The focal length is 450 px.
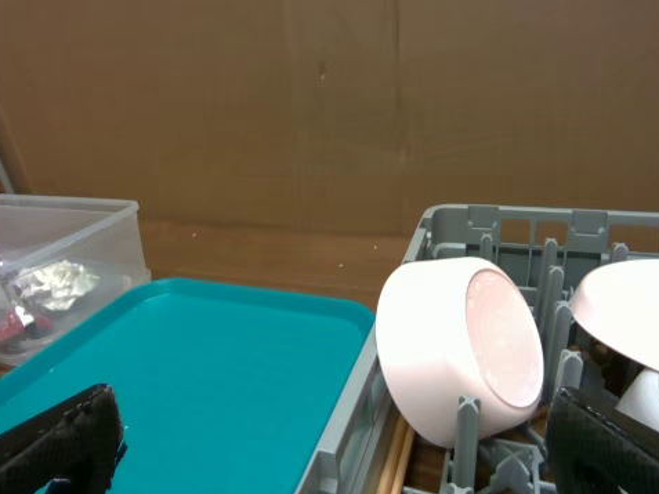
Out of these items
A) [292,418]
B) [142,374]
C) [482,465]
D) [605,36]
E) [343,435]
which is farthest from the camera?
[605,36]

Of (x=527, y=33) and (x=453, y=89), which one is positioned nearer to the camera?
(x=527, y=33)

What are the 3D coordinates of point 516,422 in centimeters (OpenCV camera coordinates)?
(9.9, 9.3, 23.6)

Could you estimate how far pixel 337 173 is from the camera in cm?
63.3

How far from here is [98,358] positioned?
1.409ft

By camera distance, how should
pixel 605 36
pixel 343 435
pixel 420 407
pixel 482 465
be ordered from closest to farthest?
pixel 343 435, pixel 420 407, pixel 482 465, pixel 605 36

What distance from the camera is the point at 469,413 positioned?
0.715 feet

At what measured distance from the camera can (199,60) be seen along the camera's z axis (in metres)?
0.639

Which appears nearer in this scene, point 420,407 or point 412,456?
point 420,407

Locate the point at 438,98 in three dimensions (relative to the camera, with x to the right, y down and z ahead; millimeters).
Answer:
(134, -182, 545)

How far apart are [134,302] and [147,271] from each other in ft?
0.180

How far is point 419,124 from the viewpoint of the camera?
567 millimetres

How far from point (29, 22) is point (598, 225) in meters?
0.874

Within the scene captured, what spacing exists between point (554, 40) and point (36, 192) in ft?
3.060

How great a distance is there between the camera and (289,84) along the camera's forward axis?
0.605 meters

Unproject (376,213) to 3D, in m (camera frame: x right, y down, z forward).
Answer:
(0.067, -0.048, 0.637)

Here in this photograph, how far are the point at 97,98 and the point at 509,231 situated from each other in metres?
0.675

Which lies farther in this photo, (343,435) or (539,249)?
(539,249)

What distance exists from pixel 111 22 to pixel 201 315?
48.8 cm

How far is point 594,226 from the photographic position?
0.407m

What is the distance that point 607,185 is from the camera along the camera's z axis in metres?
0.517

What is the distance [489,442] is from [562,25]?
1.422 ft

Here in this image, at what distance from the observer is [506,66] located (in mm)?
506
